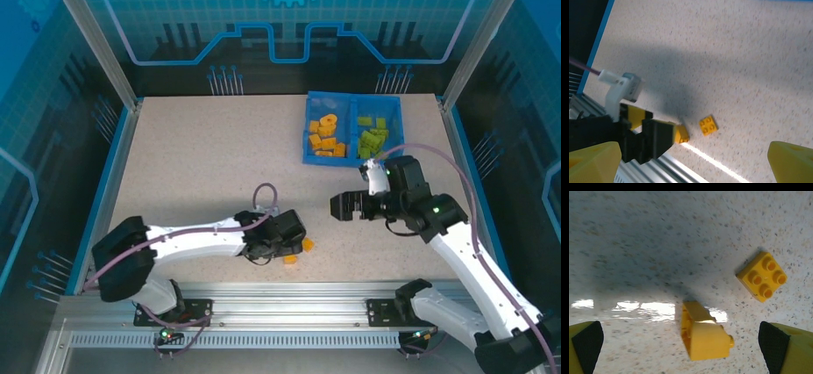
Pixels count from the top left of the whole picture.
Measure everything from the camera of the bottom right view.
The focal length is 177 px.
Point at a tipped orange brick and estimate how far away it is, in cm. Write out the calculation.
Pixel: (705, 336)
Edge pixels: (704, 307), (709, 358)
Apparent size = √((709 - 704)² + (358 - 307)²) = 51 px
True size ≈ 3.5 cm
Depth = focal length × true size / apparent size = 177 × 3.5 / 51 = 12.1 cm
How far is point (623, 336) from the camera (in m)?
0.140
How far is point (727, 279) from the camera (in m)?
0.148
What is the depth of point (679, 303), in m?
0.144
